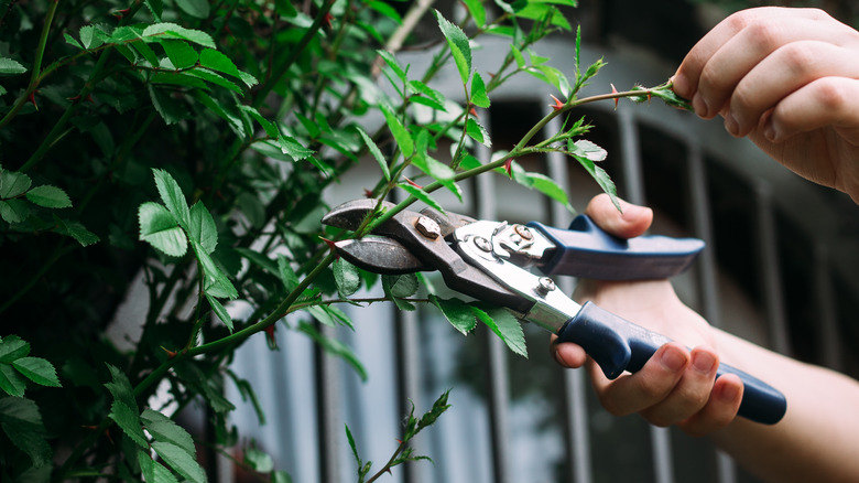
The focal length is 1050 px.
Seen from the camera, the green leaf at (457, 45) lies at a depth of 0.49 m.
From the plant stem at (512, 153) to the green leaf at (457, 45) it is 0.06 m.
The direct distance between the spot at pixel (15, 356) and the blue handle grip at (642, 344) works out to 0.33 m.
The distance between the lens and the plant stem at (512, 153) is 0.47 m.
